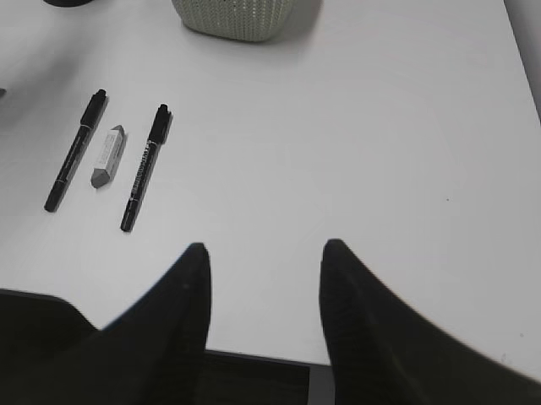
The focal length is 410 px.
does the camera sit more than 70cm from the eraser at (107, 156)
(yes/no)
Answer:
No
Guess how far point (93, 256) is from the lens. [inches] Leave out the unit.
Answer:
13.4
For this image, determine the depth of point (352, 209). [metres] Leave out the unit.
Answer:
0.377
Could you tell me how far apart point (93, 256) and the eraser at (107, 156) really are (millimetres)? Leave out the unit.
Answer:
91
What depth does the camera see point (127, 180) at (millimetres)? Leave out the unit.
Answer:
379
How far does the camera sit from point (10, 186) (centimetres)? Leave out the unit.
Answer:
37.0
